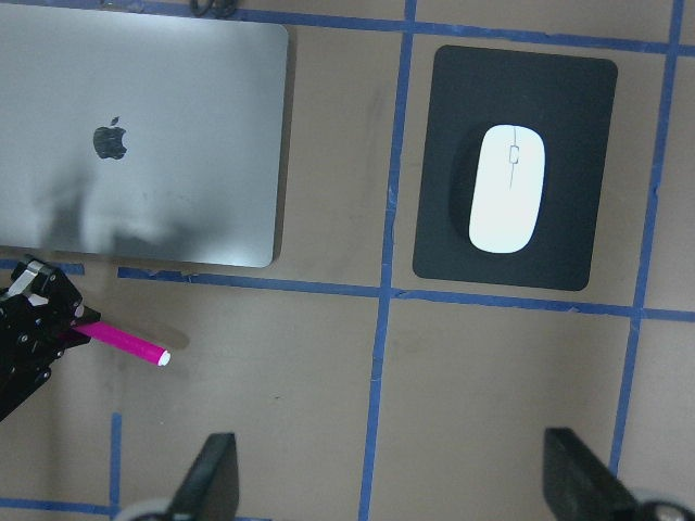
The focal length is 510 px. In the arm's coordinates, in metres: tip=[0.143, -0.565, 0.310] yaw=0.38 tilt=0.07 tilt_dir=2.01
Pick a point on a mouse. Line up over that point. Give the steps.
Mouse: at (510, 174)
Spot straight below the gripper: (365, 307)
Error right in the image ≈ 0.127 m
Error up in the image ≈ 0.117 m
Image right, in the arm's axes = (cos(yaw), sin(yaw)) = (cos(0.38), sin(0.38)) = (0.929, 0.371)
Image up, in the arm's axes = (-sin(yaw), cos(yaw)) = (-0.371, 0.929)
Move = error right * image right + error up * image up = 0.127 * (0.929, 0.371) + 0.117 * (-0.371, 0.929) = (0.075, 0.156) m
New position = tip + move = (0.143, -0.565) + (0.075, 0.156) = (0.218, -0.409) m
Length of the move = sqrt(0.075^2 + 0.156^2) = 0.173 m
Lined up before the move (within 0.02 m)? 0.173 >= 0.02, so no
